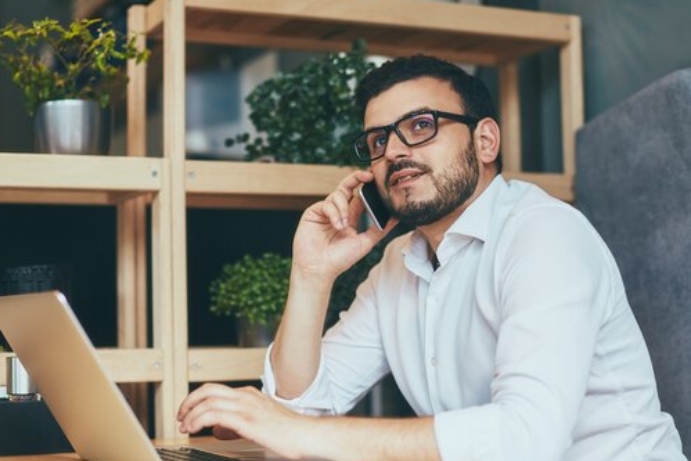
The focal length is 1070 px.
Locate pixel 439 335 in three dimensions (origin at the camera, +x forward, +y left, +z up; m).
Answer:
(1.84, -0.16, -0.18)

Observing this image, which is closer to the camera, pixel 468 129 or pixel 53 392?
pixel 53 392

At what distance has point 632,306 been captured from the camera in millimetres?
2197

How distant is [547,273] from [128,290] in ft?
3.67

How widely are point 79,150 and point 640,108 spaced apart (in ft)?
3.73

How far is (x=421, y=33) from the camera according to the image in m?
2.50

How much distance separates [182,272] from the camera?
2129mm

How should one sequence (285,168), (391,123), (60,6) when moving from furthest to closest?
(60,6)
(285,168)
(391,123)

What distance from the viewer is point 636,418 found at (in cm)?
167

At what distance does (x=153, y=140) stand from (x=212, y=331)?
940 millimetres

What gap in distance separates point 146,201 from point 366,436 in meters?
1.18

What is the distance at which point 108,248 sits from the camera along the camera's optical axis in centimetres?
249

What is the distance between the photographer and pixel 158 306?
213 cm

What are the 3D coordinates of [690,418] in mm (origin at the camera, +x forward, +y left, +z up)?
(2001, -645, -352)

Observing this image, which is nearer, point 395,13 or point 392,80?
point 392,80

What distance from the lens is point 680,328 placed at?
204 cm

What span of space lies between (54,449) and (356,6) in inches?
44.9

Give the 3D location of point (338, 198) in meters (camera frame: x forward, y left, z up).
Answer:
(1.90, 0.01, 0.06)

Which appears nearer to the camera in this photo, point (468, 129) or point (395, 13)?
point (468, 129)

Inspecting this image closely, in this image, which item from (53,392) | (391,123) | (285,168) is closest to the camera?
(53,392)

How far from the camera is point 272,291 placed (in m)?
2.27

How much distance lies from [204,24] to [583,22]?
0.94 metres

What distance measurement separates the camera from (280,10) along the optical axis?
227 cm
